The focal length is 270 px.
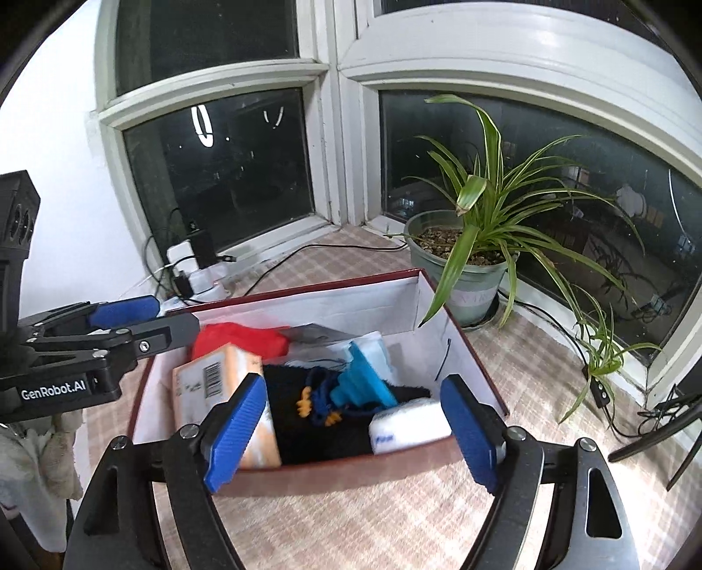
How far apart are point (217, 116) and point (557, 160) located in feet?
1.755

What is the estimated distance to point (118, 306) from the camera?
138 millimetres

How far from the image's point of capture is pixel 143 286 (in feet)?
1.181

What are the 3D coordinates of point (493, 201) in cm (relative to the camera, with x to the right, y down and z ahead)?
(15.8, -11.6, 25.8)

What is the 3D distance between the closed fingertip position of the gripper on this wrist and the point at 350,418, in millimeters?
111

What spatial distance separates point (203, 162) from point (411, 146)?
1.254 feet

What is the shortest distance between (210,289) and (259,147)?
0.284 metres

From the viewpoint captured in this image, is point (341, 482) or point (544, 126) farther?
point (544, 126)

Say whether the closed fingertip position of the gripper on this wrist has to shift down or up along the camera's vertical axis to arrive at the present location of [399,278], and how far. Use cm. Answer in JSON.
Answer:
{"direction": "up", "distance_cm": 6.6}

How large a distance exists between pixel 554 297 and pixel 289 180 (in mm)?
552

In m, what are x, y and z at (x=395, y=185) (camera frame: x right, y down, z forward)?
(0.090, -0.250, 0.524)

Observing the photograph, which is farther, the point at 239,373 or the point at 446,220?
the point at 446,220

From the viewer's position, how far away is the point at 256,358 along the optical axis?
22.5 cm

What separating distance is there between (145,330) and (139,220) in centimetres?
37.5

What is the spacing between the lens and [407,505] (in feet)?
0.642

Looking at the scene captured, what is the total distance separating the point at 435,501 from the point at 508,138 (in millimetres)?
458

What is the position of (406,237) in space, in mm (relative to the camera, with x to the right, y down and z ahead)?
(66, -82, 316)

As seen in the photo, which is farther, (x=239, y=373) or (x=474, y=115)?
(x=474, y=115)

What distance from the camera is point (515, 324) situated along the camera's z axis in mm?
353

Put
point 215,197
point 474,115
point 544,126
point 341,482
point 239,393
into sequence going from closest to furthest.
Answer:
point 239,393, point 341,482, point 544,126, point 474,115, point 215,197

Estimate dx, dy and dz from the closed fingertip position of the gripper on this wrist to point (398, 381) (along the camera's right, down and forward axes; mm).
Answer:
(52, 52, 172)

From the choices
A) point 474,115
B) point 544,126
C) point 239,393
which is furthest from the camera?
point 474,115

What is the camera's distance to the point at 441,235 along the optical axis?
37.3 centimetres

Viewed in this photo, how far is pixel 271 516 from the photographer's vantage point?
0.620 feet

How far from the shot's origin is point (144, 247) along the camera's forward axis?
0.343 m

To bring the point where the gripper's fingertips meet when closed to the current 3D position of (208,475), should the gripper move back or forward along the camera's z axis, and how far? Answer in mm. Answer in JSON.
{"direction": "back", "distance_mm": 70}

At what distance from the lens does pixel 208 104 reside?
12.63 inches
